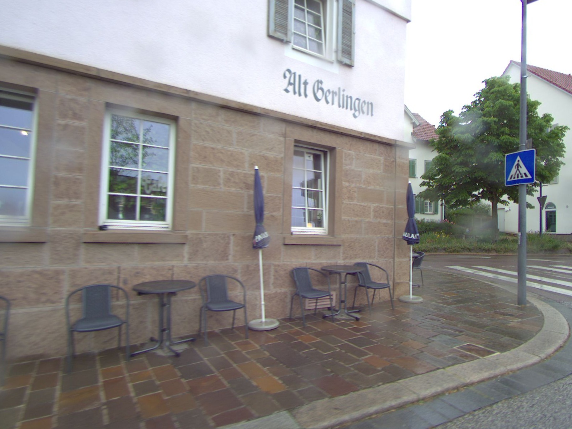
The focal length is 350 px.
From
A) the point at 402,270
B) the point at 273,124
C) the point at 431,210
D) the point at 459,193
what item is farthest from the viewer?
the point at 431,210

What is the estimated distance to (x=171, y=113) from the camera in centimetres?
481

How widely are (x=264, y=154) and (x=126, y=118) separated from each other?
1.86m

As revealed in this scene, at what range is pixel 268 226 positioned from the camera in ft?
17.5

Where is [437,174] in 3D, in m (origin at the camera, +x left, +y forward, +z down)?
(-9.81, 22.19, -2.45)

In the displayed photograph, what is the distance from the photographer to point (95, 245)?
4173 millimetres

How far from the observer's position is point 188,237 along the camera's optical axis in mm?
4723

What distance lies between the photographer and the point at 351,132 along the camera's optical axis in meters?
6.09

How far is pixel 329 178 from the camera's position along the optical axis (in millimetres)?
5965

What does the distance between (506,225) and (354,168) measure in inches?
1230

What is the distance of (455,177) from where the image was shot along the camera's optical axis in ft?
62.4

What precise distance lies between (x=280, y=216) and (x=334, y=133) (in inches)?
69.2

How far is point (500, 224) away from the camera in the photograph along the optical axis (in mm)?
31656

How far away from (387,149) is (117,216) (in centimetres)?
468

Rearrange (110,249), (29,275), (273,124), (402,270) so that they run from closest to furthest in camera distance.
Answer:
(29,275) → (110,249) → (273,124) → (402,270)

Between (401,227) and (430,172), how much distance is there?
1681cm

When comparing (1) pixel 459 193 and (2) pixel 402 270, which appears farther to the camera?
(1) pixel 459 193

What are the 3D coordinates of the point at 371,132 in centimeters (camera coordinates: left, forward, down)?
(-157, 634, -144)

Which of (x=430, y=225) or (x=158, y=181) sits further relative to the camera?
(x=430, y=225)

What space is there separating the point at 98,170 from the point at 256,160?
79.3 inches

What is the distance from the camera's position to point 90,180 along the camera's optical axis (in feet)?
13.8

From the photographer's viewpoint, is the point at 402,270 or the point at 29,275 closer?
the point at 29,275

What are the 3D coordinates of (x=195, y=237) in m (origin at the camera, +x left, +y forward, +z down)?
(1.19, 4.78, 0.30)
